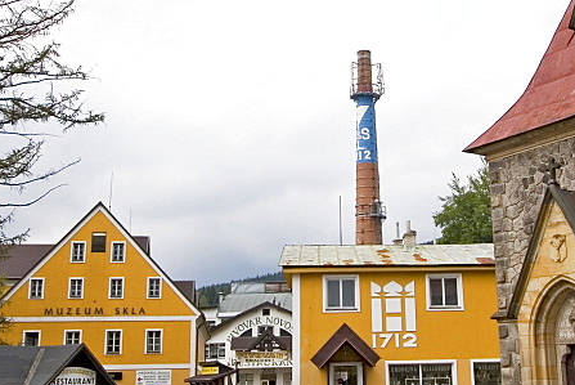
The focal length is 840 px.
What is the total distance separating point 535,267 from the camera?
15.0 m

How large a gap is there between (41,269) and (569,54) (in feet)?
96.5

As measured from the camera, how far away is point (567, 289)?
568 inches

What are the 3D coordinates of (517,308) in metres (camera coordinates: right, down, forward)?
(4.30, 2.16, 15.49)

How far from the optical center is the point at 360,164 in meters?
49.0

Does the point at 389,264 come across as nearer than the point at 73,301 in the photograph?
Yes

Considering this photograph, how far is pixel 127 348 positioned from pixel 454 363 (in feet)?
55.8

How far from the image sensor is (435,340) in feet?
96.6

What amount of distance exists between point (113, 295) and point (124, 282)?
0.73m

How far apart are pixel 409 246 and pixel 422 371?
6.06 metres

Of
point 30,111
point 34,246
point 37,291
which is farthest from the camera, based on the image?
point 34,246

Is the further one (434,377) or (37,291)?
(37,291)

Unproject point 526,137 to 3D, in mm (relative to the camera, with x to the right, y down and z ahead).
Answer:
(4820, -1109, 16550)

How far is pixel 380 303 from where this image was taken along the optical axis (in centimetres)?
2952

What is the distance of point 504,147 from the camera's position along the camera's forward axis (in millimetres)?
17191

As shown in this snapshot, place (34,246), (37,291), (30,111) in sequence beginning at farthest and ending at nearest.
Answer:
1. (34,246)
2. (37,291)
3. (30,111)

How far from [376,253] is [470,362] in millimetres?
5270

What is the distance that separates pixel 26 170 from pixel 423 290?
544 inches

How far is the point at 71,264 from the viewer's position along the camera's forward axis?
133ft

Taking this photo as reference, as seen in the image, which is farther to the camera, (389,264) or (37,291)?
(37,291)

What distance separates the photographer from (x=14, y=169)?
27.8 meters

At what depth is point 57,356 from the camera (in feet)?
91.4

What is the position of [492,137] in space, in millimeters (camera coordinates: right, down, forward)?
(4298, -1158, 17333)
